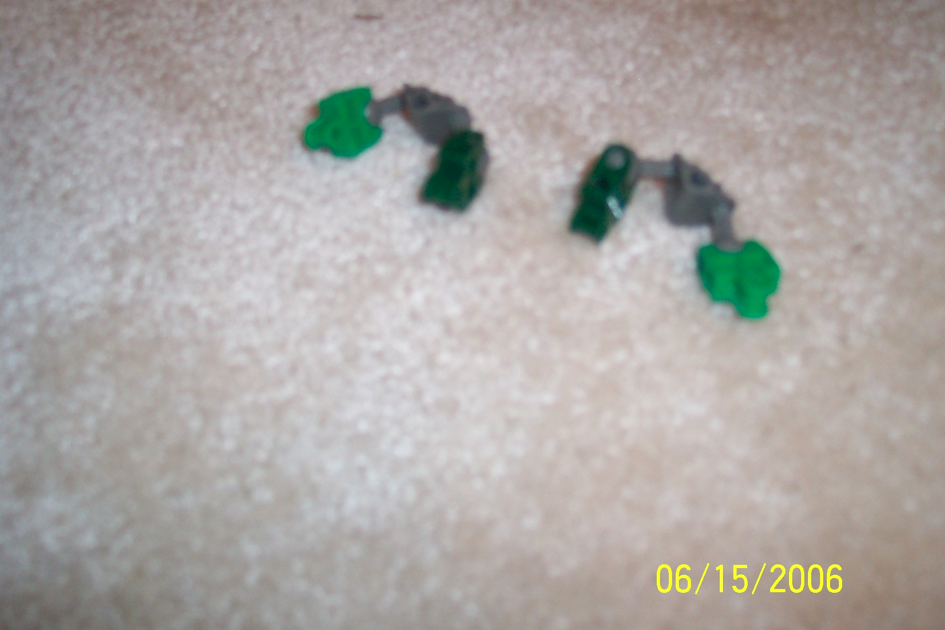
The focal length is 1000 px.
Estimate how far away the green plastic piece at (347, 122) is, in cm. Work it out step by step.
Opposite edges: (303, 133), (382, 133)
Real size ~ 3.0 cm
Apparent size = 382 - 303 = 79 px
Distance = focal length * real size / apparent size = 1000 * 3.0 / 79 = 38.0 cm
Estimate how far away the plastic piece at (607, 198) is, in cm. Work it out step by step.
Opposite edges: (625, 146), (587, 234)
Real size ~ 3.5 cm
Apparent size = sqrt((625 - 587)**2 + (234 - 146)**2) = 96 px
Distance = focal length * real size / apparent size = 1000 * 3.5 / 96 = 36.5 cm
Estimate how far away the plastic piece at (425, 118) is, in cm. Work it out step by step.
Opposite edges: (375, 100), (466, 129)
Real size ~ 3.6 cm
Apparent size = sqrt((466 - 375)**2 + (129 - 100)**2) = 96 px
Distance = focal length * real size / apparent size = 1000 * 3.6 / 96 = 37.5 cm
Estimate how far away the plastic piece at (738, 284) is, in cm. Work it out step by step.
Opposite edges: (698, 269), (779, 269)
Real size ~ 2.8 cm
Apparent size = 779 - 698 = 81 px
Distance = focal length * real size / apparent size = 1000 * 2.8 / 81 = 34.6 cm
